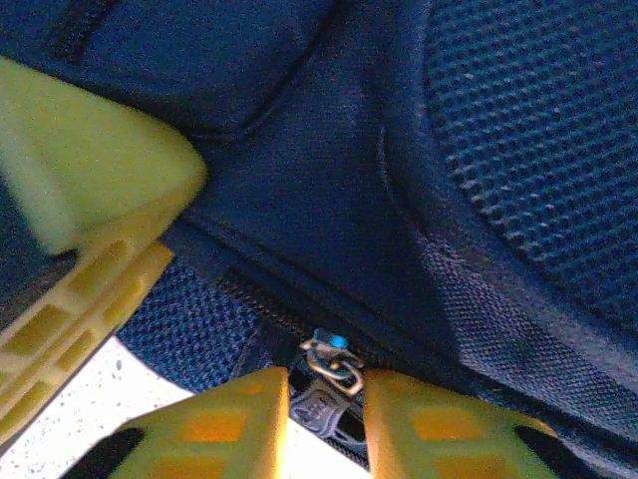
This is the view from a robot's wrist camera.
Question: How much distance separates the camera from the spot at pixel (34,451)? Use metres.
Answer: 0.211 m

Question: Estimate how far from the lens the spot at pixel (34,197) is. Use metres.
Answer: 0.049 m

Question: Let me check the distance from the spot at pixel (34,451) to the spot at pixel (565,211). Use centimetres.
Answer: 27.2 cm

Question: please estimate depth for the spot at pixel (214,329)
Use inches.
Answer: 3.9 in

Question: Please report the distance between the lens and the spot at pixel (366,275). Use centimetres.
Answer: 7.8 cm

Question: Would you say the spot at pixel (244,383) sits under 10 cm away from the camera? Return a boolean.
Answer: true

